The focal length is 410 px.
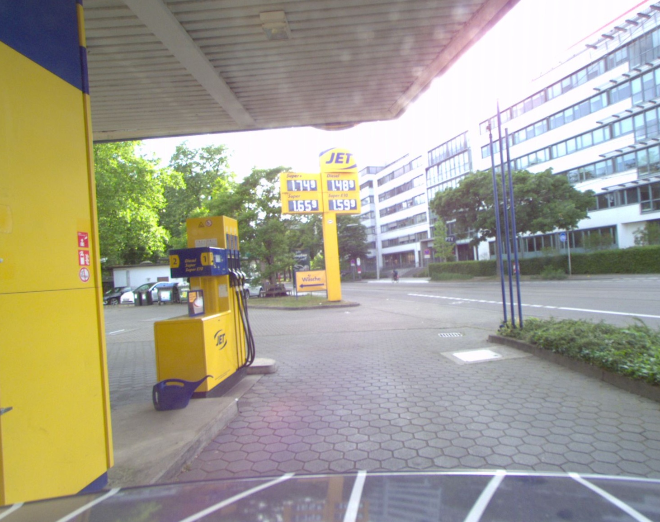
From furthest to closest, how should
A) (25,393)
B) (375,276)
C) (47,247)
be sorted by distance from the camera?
(375,276) → (47,247) → (25,393)

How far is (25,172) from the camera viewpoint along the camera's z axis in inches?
95.7

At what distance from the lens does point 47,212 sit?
2588 mm

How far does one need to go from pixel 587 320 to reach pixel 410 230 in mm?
61129

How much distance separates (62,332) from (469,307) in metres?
16.1

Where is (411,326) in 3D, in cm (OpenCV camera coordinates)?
(254, 199, 1231)

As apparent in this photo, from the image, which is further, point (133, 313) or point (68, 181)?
point (133, 313)

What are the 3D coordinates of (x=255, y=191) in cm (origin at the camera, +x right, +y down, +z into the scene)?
(-479, -462, 2814)

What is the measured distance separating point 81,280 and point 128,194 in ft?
124

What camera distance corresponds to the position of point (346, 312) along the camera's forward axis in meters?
18.1

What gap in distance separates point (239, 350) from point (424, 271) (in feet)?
162

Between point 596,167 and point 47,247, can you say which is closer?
point 47,247

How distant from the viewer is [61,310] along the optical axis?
2.62m

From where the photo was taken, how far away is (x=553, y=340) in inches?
252

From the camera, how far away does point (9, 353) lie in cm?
225

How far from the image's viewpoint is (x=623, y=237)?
34.9m

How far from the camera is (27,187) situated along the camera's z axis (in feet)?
8.06

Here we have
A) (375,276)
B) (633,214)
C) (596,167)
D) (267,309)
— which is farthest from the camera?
(375,276)

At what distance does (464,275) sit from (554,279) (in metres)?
10.6

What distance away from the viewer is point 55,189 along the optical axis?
8.69 feet

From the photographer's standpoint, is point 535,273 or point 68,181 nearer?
point 68,181

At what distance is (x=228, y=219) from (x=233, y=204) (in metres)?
1.43

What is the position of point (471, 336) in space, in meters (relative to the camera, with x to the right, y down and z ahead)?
(3.54, 1.87, 9.89)
